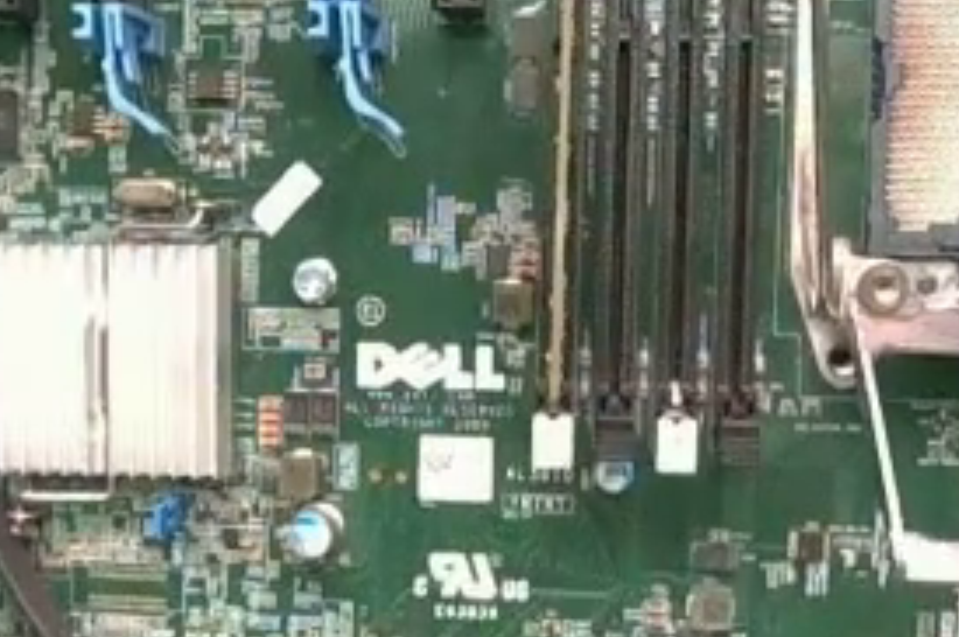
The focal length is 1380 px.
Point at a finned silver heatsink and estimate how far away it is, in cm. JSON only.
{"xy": [106, 337], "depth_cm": 24.4}
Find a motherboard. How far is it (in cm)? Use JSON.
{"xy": [712, 138], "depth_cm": 23.6}
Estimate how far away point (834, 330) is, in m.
0.235
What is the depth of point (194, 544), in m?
0.252
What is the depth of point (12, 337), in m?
0.245
